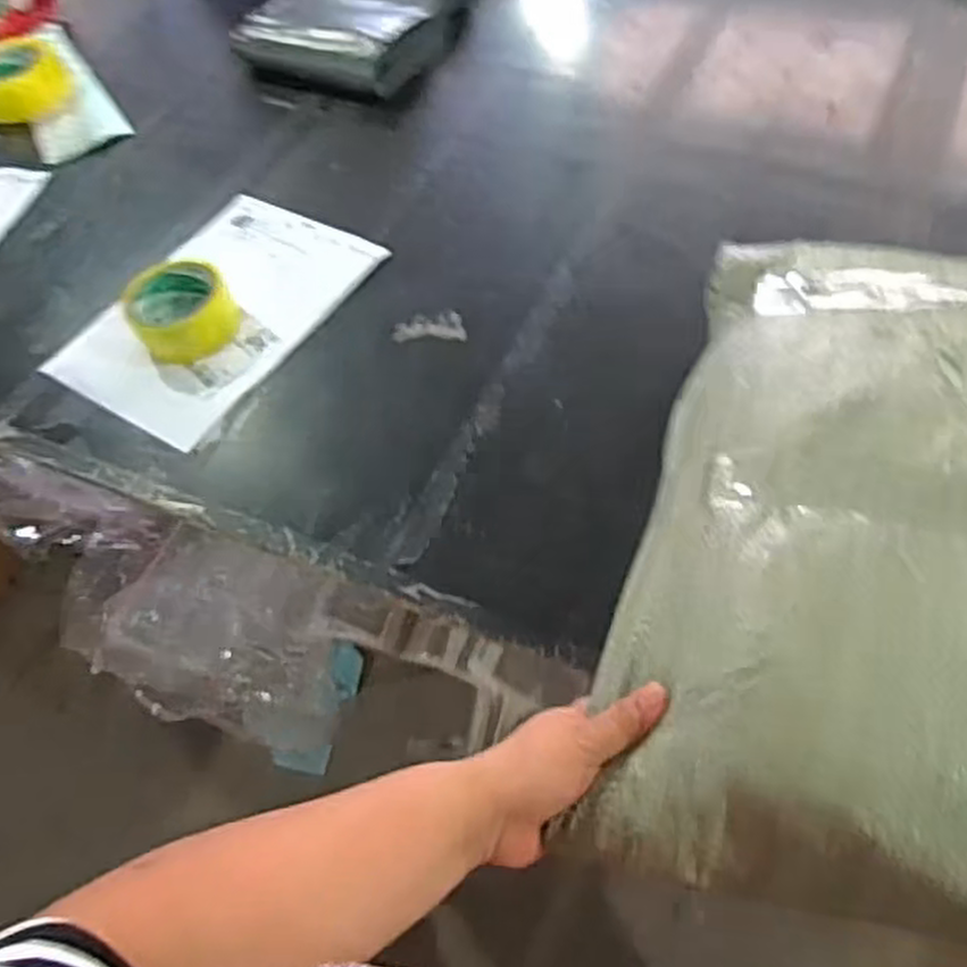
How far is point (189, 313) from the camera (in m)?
0.818
